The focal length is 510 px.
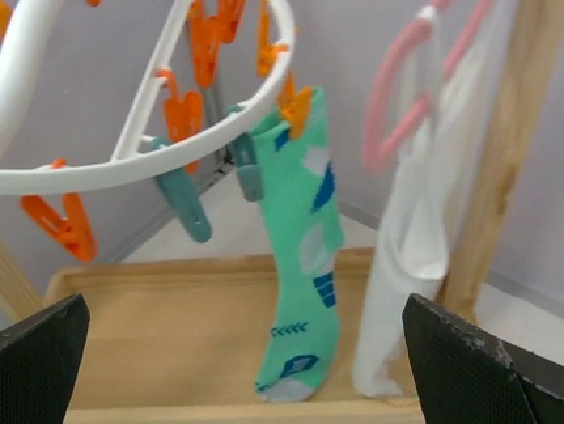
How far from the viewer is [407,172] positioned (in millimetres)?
355

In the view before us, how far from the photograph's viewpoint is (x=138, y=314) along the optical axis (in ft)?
2.37

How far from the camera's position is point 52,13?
318mm

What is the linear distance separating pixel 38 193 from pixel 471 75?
0.34 m

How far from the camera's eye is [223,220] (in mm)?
853

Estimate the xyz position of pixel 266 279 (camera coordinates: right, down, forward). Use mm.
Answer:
(-23, 98, 740)

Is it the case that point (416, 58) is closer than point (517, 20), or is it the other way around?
point (416, 58)

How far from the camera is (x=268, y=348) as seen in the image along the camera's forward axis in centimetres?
53.2

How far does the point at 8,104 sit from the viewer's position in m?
0.28

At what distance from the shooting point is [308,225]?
0.48m

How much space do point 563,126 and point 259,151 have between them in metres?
0.35

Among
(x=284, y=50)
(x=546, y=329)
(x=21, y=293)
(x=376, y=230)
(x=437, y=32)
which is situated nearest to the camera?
(x=437, y=32)

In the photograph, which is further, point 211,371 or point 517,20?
point 211,371

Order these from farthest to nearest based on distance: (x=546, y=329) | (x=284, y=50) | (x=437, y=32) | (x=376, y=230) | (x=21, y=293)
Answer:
(x=376, y=230) → (x=546, y=329) → (x=21, y=293) → (x=284, y=50) → (x=437, y=32)

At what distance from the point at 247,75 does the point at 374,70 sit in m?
0.24

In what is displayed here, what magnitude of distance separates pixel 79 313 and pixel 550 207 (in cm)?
61.1

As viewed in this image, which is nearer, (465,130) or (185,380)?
(465,130)

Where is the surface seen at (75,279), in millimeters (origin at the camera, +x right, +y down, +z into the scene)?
(-302, 98, 729)

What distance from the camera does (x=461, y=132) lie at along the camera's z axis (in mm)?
408

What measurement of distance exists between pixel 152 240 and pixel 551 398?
2.616ft

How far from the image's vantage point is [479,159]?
454mm

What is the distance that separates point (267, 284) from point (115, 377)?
0.798ft

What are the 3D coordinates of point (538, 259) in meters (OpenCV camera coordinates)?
(0.332, 0.062, 0.676)
